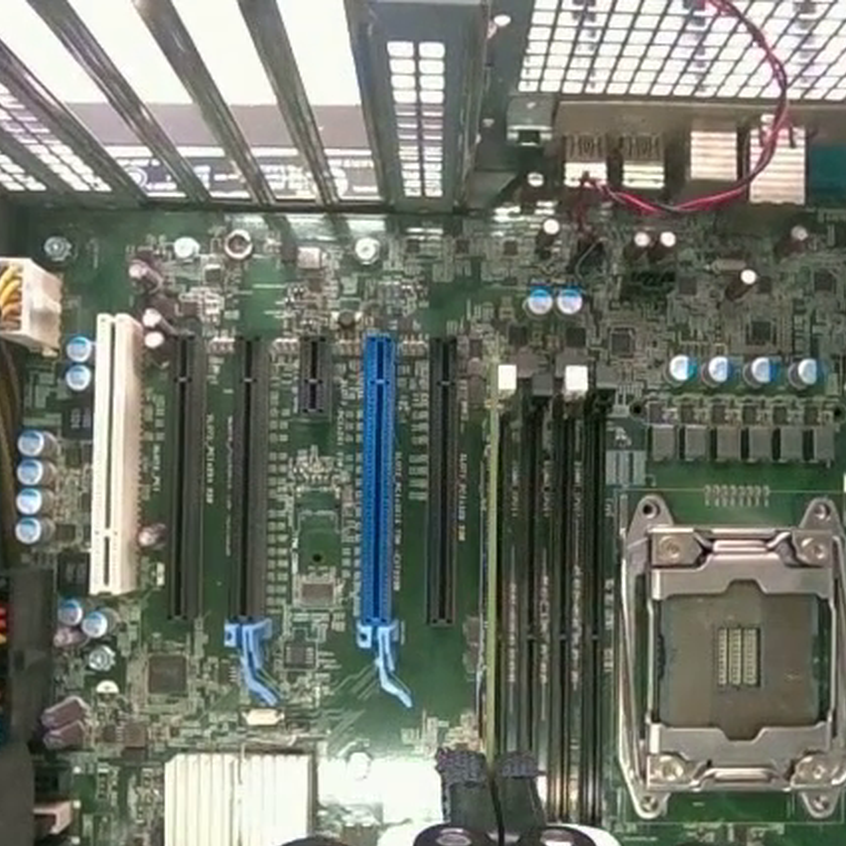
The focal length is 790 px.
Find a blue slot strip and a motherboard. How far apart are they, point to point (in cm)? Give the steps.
Blue slot strip: at (378, 626), depth: about 24.4 cm
Motherboard: at (624, 497), depth: about 25.5 cm
Gap across the image: about 8.9 cm
Depth gap = 25.5 - 24.4 = 1.1 cm
Distance = sqrt(gap across the image^2 + depth gap^2) = sqrt(8.9^2 + 1.1^2) = 9.0 cm
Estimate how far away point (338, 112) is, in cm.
19.4
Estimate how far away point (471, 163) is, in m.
0.23
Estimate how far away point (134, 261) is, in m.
0.25
